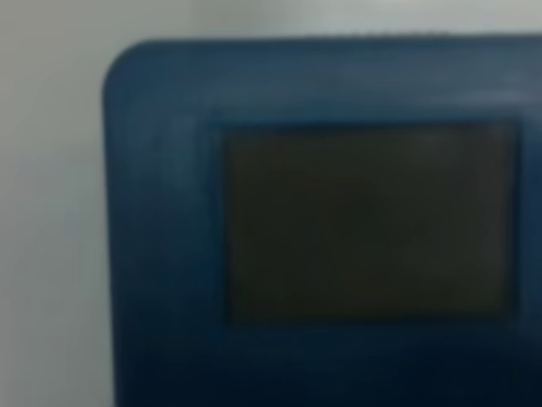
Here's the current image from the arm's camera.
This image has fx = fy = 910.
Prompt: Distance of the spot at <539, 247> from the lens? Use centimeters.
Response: Along the camera's viewing axis, the spot at <539, 247> is 8.5 centimeters out.

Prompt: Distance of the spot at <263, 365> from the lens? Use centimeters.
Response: The camera depth at the spot at <263, 365> is 8.6 centimeters.

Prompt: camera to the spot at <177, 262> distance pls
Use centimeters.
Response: The distance between the camera and the spot at <177, 262> comes out to 8.6 centimeters.

